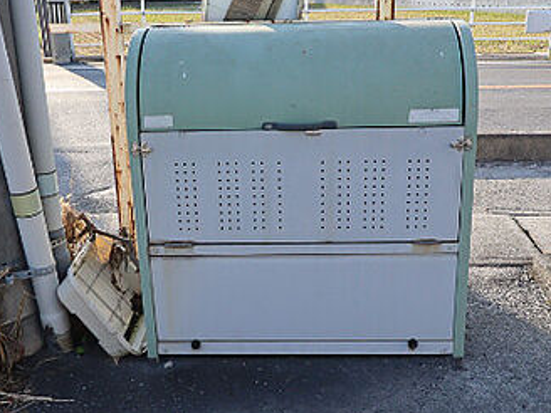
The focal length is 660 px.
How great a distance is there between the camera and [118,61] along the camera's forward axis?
11.1 feet

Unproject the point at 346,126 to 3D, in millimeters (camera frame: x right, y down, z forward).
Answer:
(313, -352, 2881)

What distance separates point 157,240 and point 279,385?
2.92ft

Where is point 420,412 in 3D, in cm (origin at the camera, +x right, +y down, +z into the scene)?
(64, 90, 291)

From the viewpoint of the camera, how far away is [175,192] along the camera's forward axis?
2.99 m

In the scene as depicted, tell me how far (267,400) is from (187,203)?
38.1 inches

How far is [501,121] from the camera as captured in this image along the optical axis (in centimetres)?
835

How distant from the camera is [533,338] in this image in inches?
137

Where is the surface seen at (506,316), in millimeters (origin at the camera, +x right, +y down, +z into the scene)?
(1290, 614, 3697)

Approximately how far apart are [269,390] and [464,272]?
1.06 metres

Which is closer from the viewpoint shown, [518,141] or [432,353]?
[432,353]

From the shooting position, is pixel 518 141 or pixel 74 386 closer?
pixel 74 386

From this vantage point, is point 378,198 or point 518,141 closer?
point 378,198

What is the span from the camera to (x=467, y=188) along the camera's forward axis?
297 cm

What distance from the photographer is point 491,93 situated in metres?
10.2

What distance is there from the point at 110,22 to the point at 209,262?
134 cm

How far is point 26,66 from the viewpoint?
309 cm

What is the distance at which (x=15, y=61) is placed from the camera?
3.06 meters

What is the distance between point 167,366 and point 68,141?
200 inches

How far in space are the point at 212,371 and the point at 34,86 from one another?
1.63 metres

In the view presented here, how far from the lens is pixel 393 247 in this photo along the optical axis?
3.05m
